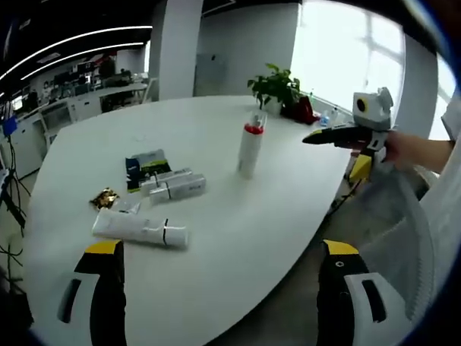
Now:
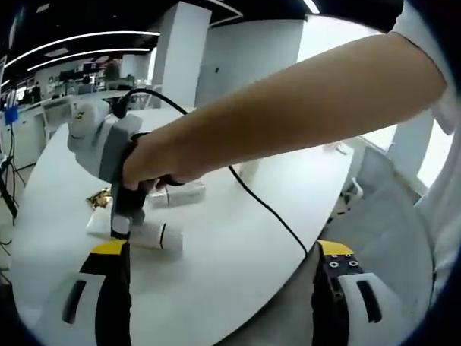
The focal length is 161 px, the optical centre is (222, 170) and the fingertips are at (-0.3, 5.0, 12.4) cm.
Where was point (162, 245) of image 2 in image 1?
[166, 241]
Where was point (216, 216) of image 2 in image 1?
[218, 208]
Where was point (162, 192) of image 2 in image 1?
[163, 188]
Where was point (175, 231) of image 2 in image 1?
[178, 226]
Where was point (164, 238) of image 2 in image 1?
[167, 234]
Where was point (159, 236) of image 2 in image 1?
[161, 232]
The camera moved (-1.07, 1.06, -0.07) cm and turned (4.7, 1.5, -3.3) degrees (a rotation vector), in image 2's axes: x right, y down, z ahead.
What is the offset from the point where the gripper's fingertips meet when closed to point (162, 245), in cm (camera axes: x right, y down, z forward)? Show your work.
Same point in image 1: (166, 241)
Lens distortion: too large to triangulate
Depth ≈ 21.1 cm
Right of the camera ≈ -8.9 cm
Down from the camera ≈ 11.1 cm
Offset = (right, down, depth) − fingertips = (-8.9, 11.1, 21.1) − (-0.3, 5.0, 12.4) = (-8.6, 6.1, 8.7) cm
Would the fingertips close on that exact spot? no
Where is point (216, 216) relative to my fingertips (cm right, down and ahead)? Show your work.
Same point in image 1: (218, 208)
Lens distortion: small
Corrected for the turn = (218, 208) rotated by (-4.7, -1.5, 3.3) degrees = (211, 222)
Disparity in y = 222 − 216 = 6 px, too small to triangulate
Depth ≈ 31.0 cm
Right of the camera ≈ -1.0 cm
Down from the camera ≈ 9.0 cm
Offset = (right, down, depth) − fingertips = (-1.0, 9.0, 31.0) − (-0.3, 5.0, 12.4) = (-0.7, 4.0, 18.6) cm
Would the fingertips close on that exact spot? no
